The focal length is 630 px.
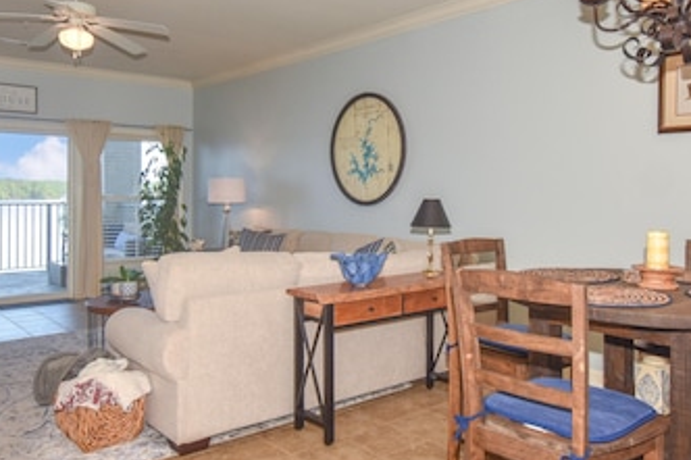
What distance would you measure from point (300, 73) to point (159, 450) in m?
4.13

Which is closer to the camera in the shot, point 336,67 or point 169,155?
point 336,67

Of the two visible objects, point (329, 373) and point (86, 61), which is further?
point (86, 61)

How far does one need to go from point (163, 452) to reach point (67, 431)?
490mm

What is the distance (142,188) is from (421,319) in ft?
16.5

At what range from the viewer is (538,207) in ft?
13.6

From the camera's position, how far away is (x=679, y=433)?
1920 mm

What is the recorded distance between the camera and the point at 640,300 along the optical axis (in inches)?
78.8

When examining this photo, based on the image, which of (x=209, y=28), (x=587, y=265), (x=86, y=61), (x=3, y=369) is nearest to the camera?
(x=587, y=265)

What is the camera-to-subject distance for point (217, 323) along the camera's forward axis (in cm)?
318

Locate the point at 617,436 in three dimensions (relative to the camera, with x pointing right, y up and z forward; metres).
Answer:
(0.74, -0.55, 1.72)

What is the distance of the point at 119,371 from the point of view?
327 cm

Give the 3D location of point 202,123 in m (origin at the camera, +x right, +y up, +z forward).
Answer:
(-1.79, 1.36, 8.04)

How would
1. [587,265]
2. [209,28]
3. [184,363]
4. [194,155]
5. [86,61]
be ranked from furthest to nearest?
1. [194,155]
2. [86,61]
3. [209,28]
4. [587,265]
5. [184,363]

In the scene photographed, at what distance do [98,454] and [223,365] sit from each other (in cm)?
70

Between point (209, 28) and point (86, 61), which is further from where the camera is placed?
point (86, 61)

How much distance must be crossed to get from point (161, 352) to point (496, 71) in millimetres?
2879

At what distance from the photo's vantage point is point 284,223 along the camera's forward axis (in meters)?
6.70

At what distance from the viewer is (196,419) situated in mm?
3171

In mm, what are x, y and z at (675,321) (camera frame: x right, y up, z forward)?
(949, -260, 1796)

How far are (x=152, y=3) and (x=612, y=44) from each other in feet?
10.9

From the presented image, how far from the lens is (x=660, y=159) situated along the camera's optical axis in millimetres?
3509

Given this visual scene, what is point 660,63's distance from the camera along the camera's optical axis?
3463 millimetres
